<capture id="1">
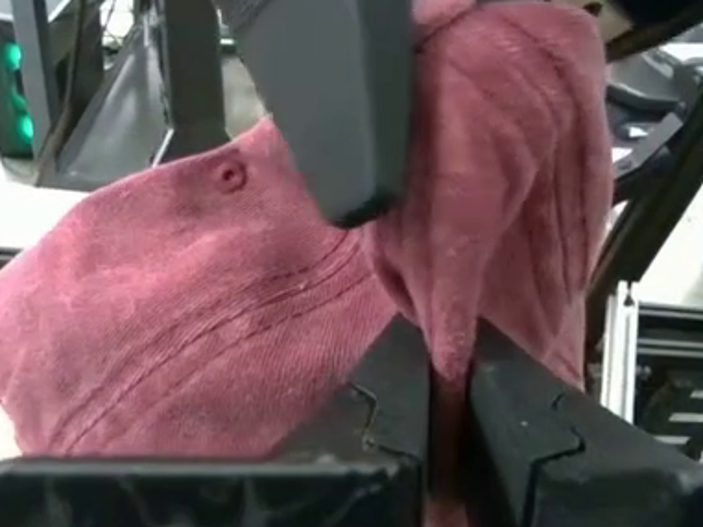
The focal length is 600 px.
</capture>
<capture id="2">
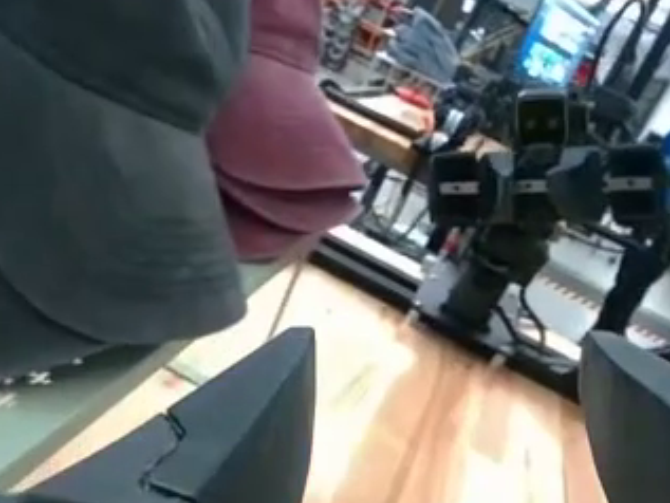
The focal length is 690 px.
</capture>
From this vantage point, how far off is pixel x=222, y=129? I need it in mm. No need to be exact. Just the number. 345
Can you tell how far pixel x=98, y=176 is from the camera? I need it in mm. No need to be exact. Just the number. 239
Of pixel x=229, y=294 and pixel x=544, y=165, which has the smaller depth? pixel x=229, y=294
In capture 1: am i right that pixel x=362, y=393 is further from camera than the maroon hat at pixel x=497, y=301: No.
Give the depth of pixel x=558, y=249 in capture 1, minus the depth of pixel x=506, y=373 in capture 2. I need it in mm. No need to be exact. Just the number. -661
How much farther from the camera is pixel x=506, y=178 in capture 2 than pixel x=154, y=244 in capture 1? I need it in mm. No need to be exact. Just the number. 429
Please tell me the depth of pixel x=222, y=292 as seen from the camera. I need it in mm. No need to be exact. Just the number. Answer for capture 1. 115
